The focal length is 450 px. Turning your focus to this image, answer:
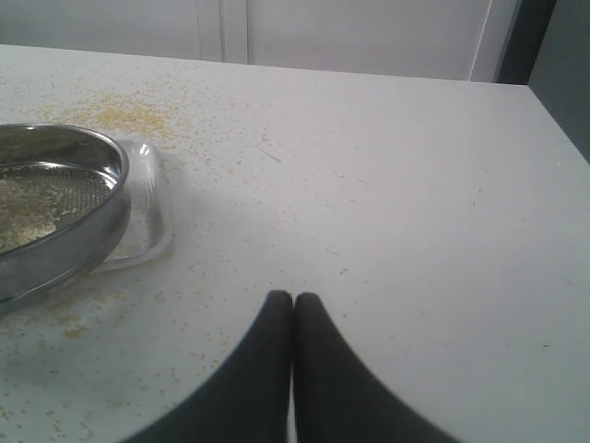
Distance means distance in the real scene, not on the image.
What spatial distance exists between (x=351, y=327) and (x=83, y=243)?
0.634ft

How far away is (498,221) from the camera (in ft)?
1.361

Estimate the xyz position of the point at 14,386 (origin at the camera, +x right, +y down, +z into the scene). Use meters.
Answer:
(-0.167, 0.110, 0.275)

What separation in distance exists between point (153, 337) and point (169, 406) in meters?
0.052

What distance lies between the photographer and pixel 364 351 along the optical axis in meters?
0.301

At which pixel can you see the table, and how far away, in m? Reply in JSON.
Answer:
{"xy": [415, 185], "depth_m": 0.458}

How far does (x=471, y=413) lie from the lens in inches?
10.63

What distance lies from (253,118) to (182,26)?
1.844 feet

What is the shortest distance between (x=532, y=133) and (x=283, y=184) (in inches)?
12.67

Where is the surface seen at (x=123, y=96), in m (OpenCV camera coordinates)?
(-0.222, -0.138, 0.599)

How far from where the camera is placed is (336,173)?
46.8 centimetres

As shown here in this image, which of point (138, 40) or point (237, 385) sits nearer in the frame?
point (237, 385)

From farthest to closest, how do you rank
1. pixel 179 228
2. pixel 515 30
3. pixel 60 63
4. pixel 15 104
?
pixel 515 30 → pixel 60 63 → pixel 15 104 → pixel 179 228

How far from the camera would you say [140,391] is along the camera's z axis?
0.900ft

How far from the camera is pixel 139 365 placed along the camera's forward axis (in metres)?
0.288

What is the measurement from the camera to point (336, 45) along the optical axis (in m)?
1.008

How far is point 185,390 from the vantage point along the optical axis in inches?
10.84

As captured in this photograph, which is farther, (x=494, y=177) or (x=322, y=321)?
(x=494, y=177)
